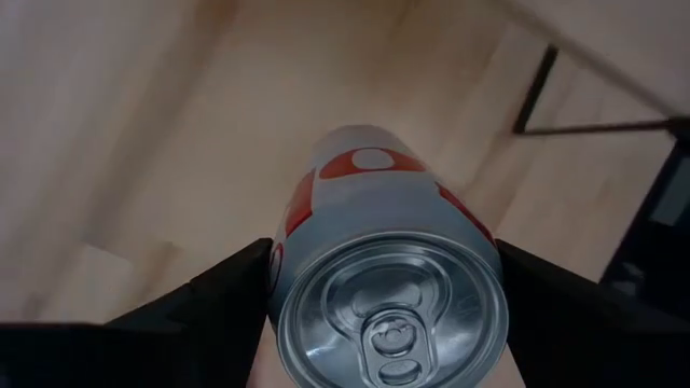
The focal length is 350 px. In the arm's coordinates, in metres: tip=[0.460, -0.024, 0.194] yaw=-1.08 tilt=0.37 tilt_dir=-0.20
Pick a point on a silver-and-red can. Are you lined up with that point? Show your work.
Silver-and-red can: pixel (390, 291)
Going straight down, the gripper lands at: (379, 258)
Error right in the image ≈ -0.006 m, after correcting for the viewing angle (in raw pixels, the point is right of the landing spot)
Error up in the image ≈ -0.003 m
Image right, in the arm's axes = (cos(yaw), sin(yaw)) = (cos(-1.08), sin(-1.08)) = (0.471, -0.882)
Image up, in the arm's axes = (-sin(yaw), cos(yaw)) = (0.882, 0.471)
Move = error right · image right + error up · image up = -0.006 · (0.471, -0.882) + (-0.003) · (0.882, 0.471) = (-0.005, 0.004) m
Target = tip + move = (0.460, -0.024) + (-0.005, 0.004) = (0.455, -0.020) m
Length of the move = √((-0.005)² + 0.004²) = 0.006 m
Lined up (within 0.02 m)? 0.006 < 0.02, so yes
